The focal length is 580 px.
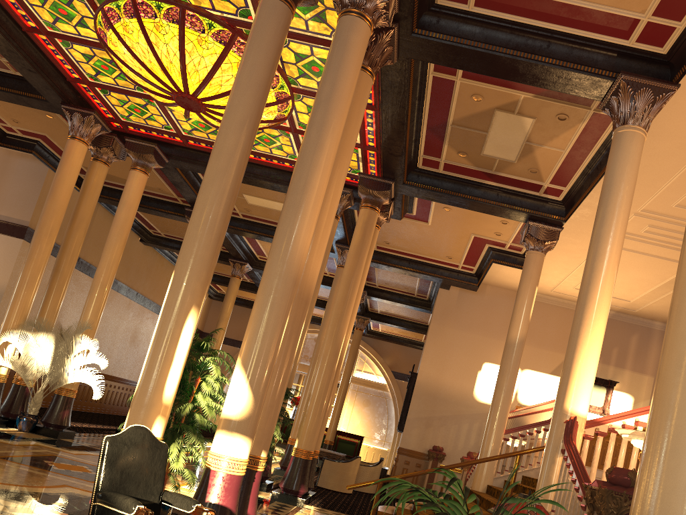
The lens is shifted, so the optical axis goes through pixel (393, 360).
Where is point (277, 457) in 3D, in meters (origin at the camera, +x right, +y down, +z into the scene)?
(-3.73, 3.27, 19.78)

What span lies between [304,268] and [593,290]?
3111 mm

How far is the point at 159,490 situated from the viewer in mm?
3972

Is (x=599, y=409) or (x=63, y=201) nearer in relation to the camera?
(x=63, y=201)

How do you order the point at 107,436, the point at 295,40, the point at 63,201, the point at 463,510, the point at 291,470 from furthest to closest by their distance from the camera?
the point at 63,201, the point at 291,470, the point at 295,40, the point at 107,436, the point at 463,510

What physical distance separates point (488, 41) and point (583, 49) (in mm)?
1077

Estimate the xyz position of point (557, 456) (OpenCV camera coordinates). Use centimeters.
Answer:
(175, 97, 599)

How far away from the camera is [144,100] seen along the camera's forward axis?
1039 cm

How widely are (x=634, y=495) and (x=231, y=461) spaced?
12.8ft

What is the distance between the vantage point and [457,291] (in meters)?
16.4

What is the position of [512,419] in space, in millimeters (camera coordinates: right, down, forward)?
(3244, 1516, 15226)

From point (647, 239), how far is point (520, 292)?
2.80 m

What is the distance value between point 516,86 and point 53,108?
8.74 metres

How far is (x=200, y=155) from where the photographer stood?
11910 millimetres

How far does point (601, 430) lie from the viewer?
613 cm

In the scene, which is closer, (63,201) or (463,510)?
(463,510)

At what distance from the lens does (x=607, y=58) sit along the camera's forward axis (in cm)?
655

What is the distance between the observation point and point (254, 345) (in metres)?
5.29

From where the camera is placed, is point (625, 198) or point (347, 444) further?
point (347, 444)

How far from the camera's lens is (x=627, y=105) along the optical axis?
650cm

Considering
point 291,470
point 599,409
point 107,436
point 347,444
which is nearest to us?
point 107,436

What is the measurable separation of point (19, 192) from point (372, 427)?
660 inches

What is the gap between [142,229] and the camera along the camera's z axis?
744 inches
